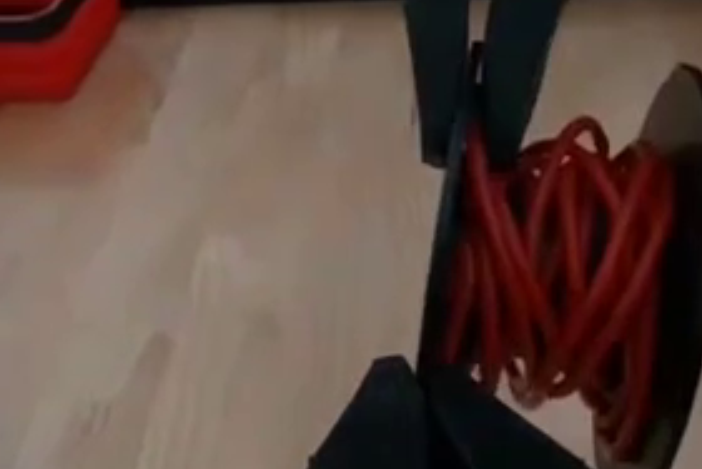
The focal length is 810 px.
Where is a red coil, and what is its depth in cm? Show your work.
Location: (565, 216)
Opposite edges: (456, 270), (657, 294)
Size in the image = √((657 - 456)² + (294 - 270)²) = 202 px
Physical size ≈ 2.9 cm
Depth = focal length × physical size / size in the image = 810 × 2.9 / 202 = 11.6 cm
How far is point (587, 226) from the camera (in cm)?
11.6
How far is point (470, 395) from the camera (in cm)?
9.2
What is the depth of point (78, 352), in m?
0.31
